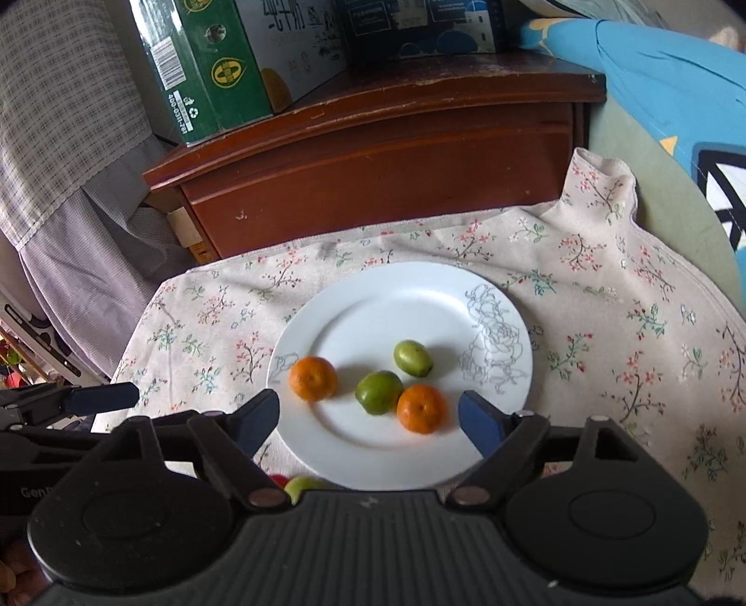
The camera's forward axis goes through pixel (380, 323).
Output the position of the orange mandarin relative to the camera: x, y, z in millimetres, axes x right, y down, z forward.
(-40, 45, 241)
